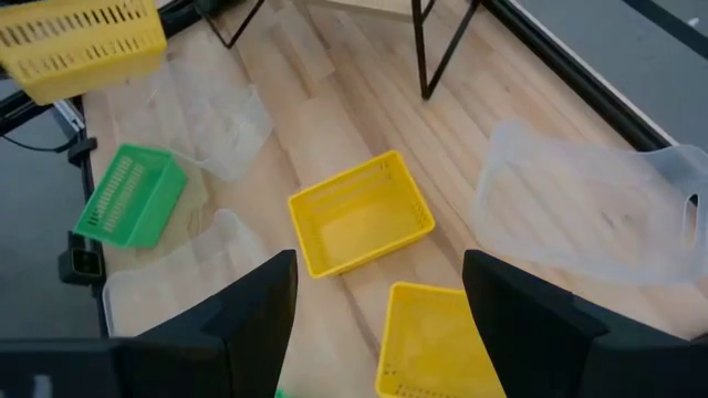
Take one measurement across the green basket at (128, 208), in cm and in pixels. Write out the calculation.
Actual size ≈ 12.3 cm
Edge pixels: (101, 181), (169, 215)
Size in pixels = sqrt((169 - 101)^2 + (215 - 181)^2) = 76 px
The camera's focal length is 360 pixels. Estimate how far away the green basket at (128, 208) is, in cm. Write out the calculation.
Depth = focal length * actual size / size in pixels = 360 * 12.3 / 76 = 58.3 cm
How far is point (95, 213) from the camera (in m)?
0.548
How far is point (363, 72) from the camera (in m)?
0.575
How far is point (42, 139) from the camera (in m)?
0.764
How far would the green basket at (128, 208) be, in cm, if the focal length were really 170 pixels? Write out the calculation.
Depth = focal length * actual size / size in pixels = 170 * 12.3 / 76 = 27.5 cm
